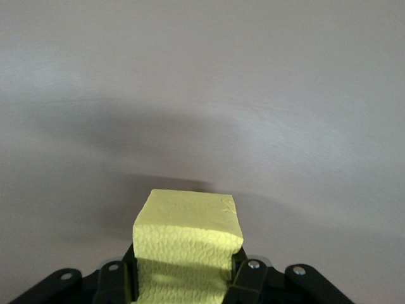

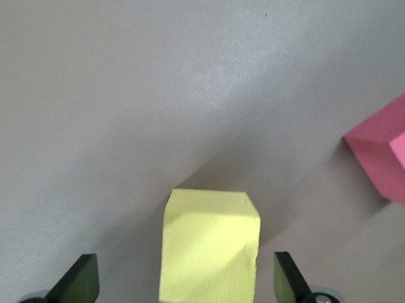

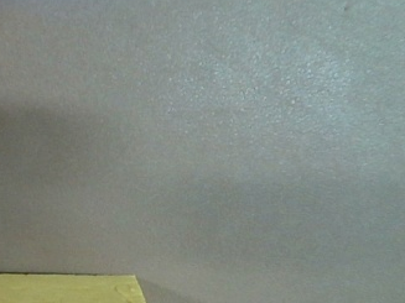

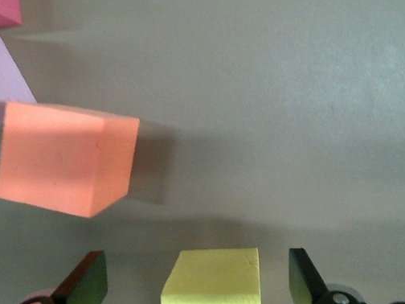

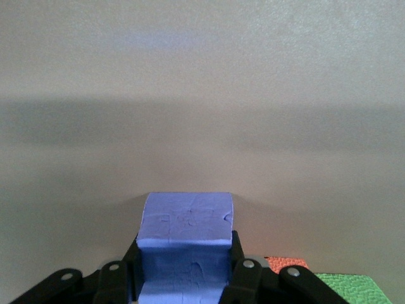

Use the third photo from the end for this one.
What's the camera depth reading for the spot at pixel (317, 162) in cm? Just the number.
18
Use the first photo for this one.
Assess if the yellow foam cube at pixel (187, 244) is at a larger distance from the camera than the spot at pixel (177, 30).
No
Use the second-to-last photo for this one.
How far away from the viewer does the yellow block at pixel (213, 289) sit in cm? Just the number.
18
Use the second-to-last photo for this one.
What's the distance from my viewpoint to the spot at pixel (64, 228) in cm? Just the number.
26
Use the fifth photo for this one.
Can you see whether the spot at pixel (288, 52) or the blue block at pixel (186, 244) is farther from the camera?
spot at pixel (288, 52)
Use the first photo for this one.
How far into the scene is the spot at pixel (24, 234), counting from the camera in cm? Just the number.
23
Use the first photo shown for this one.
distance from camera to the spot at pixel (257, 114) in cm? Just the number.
22
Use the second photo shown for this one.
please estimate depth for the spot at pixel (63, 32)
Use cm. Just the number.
22
